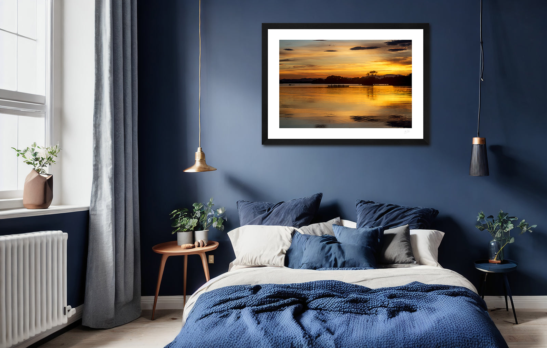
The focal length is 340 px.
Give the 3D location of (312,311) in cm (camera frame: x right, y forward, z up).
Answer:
(19, 168, -67)

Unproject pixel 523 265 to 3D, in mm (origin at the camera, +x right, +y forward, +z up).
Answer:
(2213, 3051, -809)

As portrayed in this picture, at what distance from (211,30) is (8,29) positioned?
1521 mm

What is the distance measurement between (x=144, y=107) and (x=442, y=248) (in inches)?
117

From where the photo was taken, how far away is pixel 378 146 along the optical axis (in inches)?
123

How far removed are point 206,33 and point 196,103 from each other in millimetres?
639

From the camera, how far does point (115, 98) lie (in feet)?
9.02

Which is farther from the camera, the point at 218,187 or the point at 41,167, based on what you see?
the point at 218,187

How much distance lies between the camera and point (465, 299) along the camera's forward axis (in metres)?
1.77

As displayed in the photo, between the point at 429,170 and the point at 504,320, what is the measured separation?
1.34m

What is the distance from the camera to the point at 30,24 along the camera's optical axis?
2.70 m

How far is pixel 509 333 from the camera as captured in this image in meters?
2.58

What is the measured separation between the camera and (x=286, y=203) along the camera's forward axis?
2955 mm

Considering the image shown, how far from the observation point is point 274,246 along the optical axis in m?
2.58

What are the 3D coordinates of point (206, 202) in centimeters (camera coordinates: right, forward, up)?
(-62, 316, -26)

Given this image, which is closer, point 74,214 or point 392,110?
point 74,214

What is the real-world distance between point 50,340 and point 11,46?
2.17 metres

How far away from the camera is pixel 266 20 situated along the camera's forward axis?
123 inches

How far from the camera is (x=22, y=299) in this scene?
211 cm

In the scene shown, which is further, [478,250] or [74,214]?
[478,250]

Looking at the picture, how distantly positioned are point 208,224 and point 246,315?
1.51 metres
